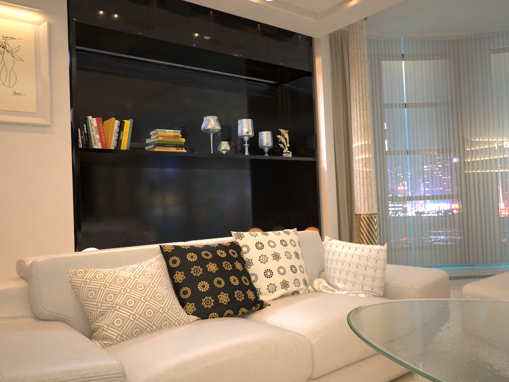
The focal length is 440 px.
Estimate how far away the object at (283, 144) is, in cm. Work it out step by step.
Edge pixels: (281, 128), (286, 156)
Real size: about 28.9 cm
Size in pixels = sqrt((286 - 281)^2 + (156 - 128)^2) = 28 px
Distance = focal length * real size / size in pixels = 440 * 28.9 / 28 = 454.1 cm
